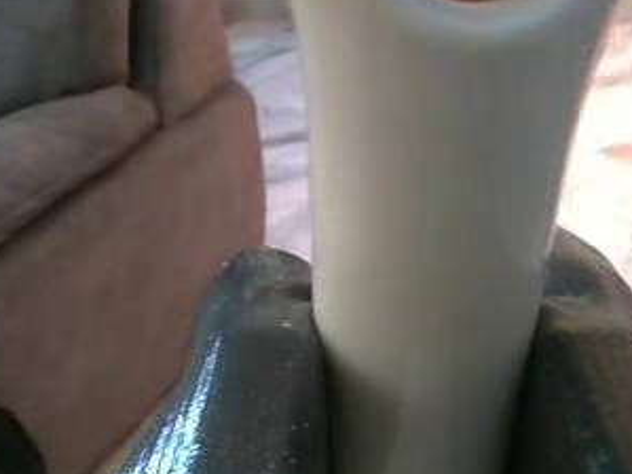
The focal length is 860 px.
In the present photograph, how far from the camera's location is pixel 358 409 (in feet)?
0.255

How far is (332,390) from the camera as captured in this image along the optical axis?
0.258ft

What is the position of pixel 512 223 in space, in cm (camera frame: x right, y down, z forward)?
(1.6, -0.1, 6.9)

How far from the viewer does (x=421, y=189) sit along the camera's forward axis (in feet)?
0.213

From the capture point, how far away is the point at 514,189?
6.7 centimetres

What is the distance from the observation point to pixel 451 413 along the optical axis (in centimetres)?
7.7

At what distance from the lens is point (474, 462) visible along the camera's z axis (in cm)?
8.3

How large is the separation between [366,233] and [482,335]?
0.57 inches

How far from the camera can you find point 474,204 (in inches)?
2.61

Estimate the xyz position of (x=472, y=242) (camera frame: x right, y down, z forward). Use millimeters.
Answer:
(12, 0, 68)

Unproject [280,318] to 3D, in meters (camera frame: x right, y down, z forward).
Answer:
(-0.003, 0.007, 0.079)

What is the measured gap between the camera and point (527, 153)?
0.066m

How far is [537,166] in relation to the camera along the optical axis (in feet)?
0.221
